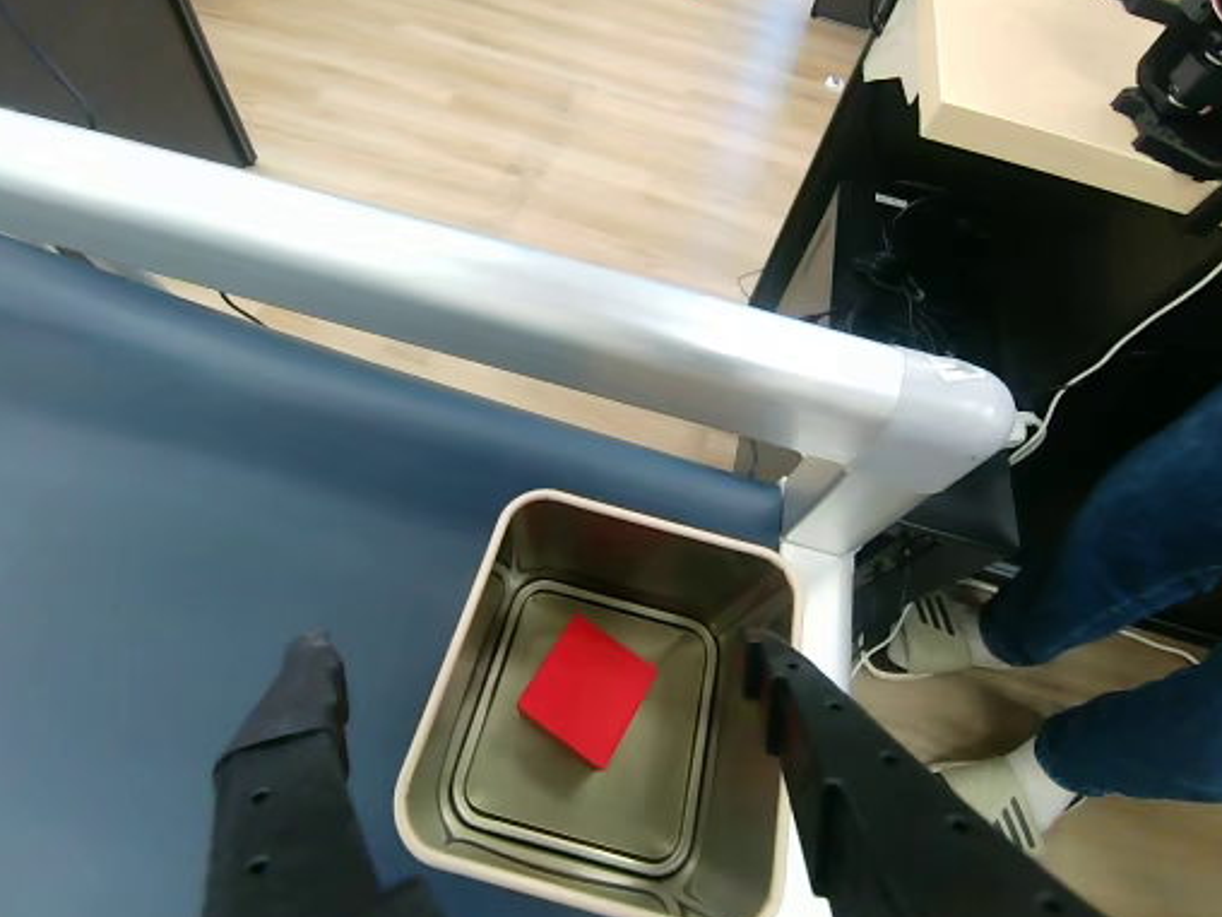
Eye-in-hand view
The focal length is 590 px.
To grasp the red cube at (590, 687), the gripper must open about 3.2cm.
